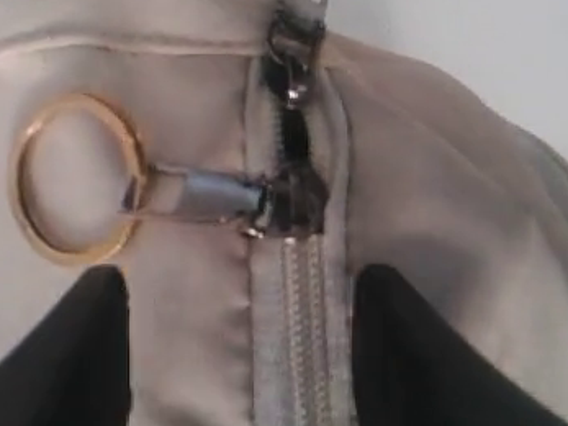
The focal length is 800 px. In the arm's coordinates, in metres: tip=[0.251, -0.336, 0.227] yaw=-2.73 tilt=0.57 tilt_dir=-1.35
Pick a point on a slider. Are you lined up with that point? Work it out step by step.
Slider: pixel (290, 203)
Going straight down, the gripper lands at: (228, 318)
Error right in the image ≈ 0.010 m
Error up in the image ≈ 0.018 m
Image right, in the arm's axes = (cos(yaw), sin(yaw)) = (cos(-2.73), sin(-2.73)) = (-0.916, -0.400)
Image up, in the arm's axes = (-sin(yaw), cos(yaw)) = (0.400, -0.916)
Move = error right × image right + error up × image up = 0.010 × (-0.916, -0.400) + 0.018 × (0.400, -0.916) = (-0.002, -0.020) m
Goal = tip + move = (0.251, -0.336) + (-0.002, -0.020) = (0.249, -0.356) m
Length of the move = √((-0.002)² + (-0.020)²) = 0.02010 m
Lined up (within 0.02 m)? 0.02010 ≥ 0.02, so no
